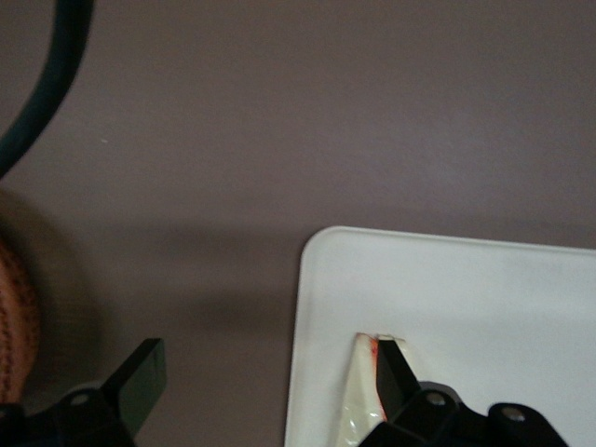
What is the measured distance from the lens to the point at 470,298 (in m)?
0.327

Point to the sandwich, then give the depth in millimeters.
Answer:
(363,391), 335 millimeters

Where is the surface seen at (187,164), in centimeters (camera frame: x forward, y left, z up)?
(33.1, 10.4, 5.9)

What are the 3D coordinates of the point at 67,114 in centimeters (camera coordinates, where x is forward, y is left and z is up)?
(33.2, 21.6, 10.6)

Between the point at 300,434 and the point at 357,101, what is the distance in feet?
1.035

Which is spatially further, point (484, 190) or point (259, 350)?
point (259, 350)

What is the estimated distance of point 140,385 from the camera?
125mm

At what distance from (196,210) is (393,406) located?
0.261 m

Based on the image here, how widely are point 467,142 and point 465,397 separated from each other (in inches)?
9.26

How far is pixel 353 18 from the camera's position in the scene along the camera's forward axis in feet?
1.023

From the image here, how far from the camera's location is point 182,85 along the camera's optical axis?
0.325 metres

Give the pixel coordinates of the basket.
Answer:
(14, 306)

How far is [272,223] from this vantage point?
33.2cm

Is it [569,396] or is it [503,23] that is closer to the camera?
[503,23]

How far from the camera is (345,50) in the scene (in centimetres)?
31.5

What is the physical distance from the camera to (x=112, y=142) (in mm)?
333

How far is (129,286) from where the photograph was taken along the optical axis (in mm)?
345

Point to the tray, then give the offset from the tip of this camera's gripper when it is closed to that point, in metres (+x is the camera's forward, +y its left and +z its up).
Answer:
(466,299), offset (0.164, -0.163, -0.012)

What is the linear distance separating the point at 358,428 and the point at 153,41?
0.405 metres
